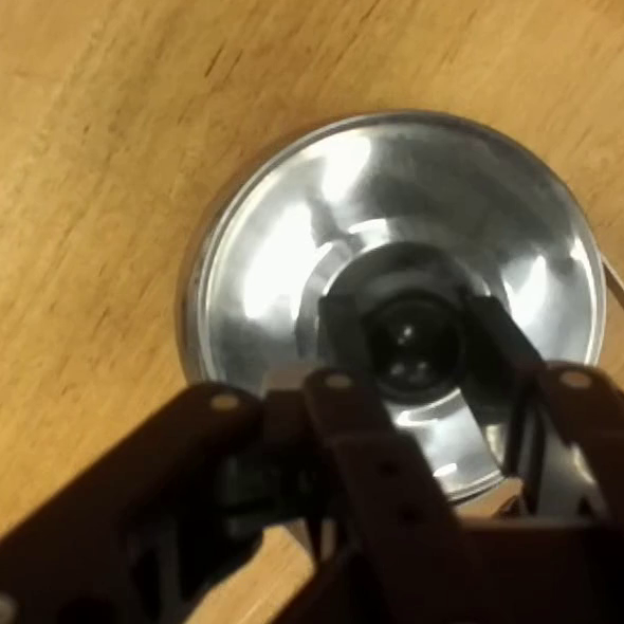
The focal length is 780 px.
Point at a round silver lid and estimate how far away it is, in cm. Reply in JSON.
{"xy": [408, 179], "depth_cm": 17.7}
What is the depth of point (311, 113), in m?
0.254
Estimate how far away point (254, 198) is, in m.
0.181
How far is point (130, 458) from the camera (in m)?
0.105
